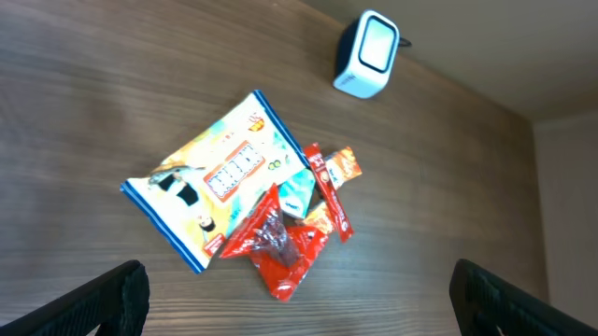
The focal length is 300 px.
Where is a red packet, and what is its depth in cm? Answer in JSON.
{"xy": [343, 228], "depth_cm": 46.6}
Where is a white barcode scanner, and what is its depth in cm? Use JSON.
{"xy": [368, 45], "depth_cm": 50.1}
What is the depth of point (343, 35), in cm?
55.1
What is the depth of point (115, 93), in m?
0.368
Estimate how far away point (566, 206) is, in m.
0.854
